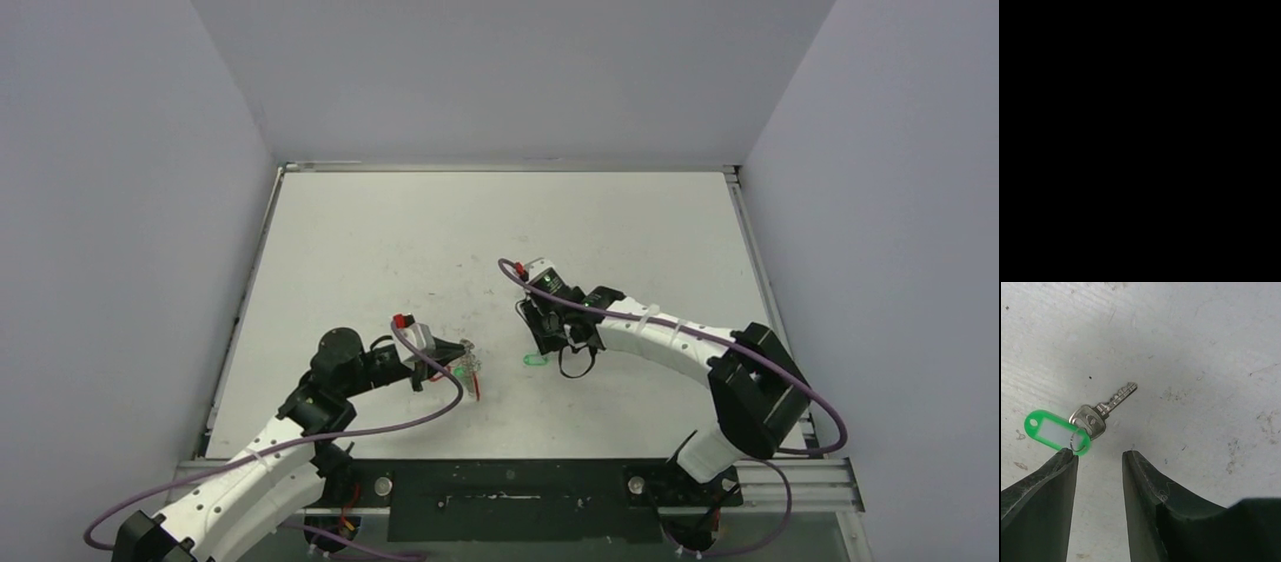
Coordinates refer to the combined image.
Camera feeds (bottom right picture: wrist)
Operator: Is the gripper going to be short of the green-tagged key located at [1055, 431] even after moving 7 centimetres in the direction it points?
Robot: no
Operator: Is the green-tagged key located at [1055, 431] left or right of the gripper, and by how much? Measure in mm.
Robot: left by 31 millimetres
